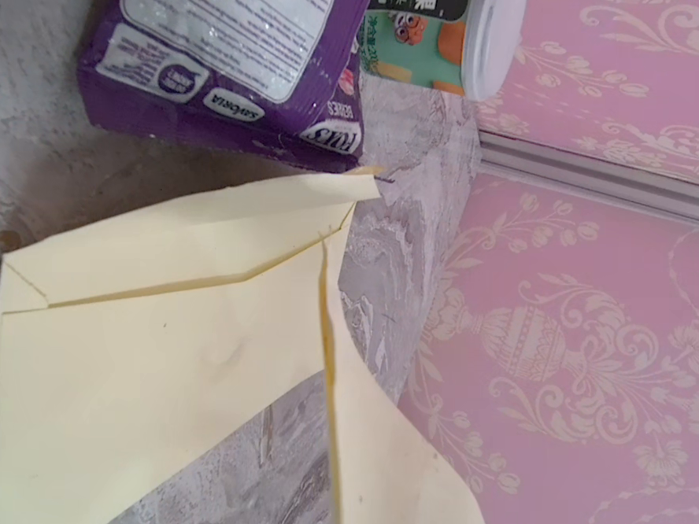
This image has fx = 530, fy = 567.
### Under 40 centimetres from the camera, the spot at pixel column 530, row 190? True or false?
False.

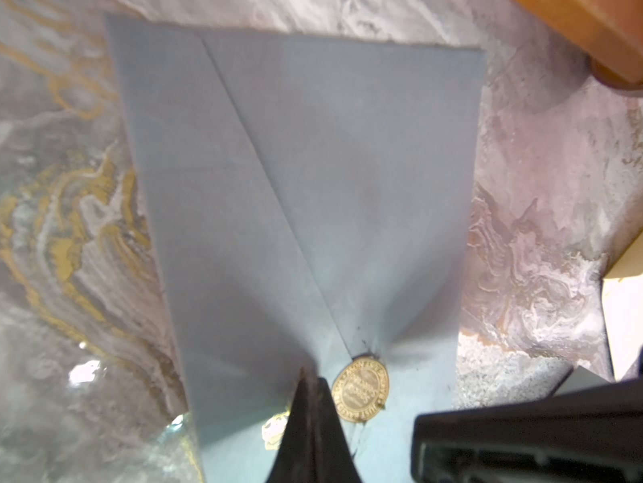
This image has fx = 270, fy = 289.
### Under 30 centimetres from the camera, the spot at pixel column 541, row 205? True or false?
True.

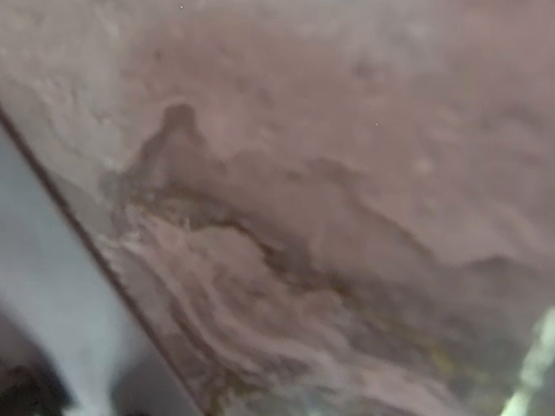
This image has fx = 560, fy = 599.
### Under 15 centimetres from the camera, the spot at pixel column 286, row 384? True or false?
True.

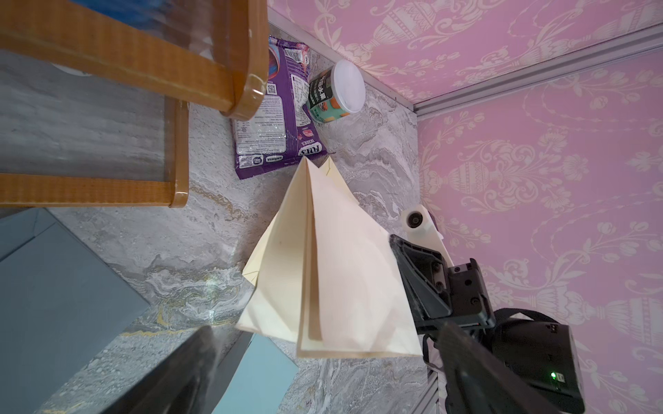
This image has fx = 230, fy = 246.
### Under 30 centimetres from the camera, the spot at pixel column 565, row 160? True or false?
False.

